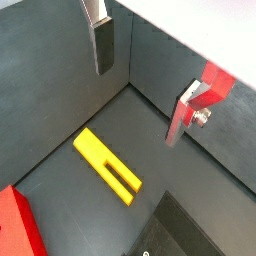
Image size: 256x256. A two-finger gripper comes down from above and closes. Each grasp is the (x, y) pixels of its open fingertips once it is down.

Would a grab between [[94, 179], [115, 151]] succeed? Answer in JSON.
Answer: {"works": true}

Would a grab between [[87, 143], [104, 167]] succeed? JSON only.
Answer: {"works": false, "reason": "too_narrow"}

